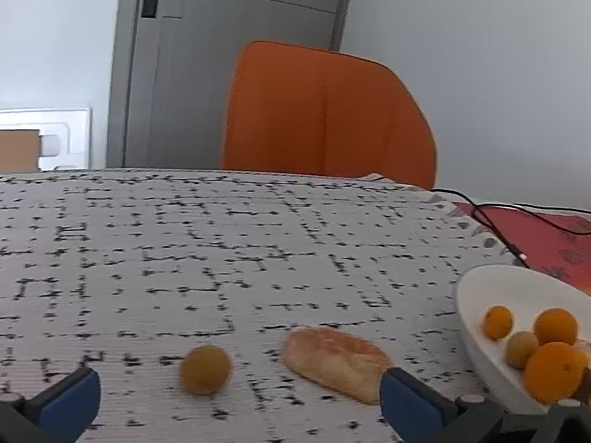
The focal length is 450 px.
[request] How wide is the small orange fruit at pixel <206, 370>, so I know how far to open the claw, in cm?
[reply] 2.8 centimetres
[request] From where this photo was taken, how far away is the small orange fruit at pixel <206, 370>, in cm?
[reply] 22.2 centimetres
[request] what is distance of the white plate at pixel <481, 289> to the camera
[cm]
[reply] 31.4 centimetres
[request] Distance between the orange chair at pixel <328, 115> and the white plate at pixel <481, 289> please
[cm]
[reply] 59.4 centimetres
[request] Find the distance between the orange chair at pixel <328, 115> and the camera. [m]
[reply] 0.820 metres
